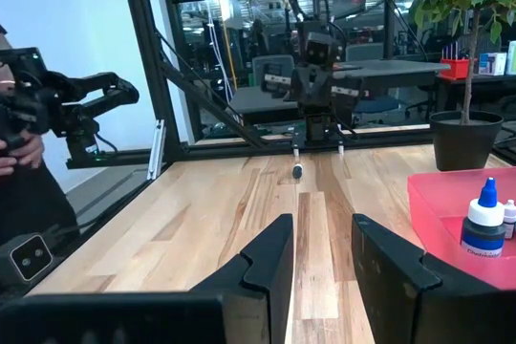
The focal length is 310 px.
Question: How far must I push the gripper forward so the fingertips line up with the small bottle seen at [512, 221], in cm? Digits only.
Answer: 23.5

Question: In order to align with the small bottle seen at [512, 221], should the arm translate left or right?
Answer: right

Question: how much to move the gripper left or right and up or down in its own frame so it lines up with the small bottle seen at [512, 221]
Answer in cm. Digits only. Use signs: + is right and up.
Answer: 25.4, -13.0

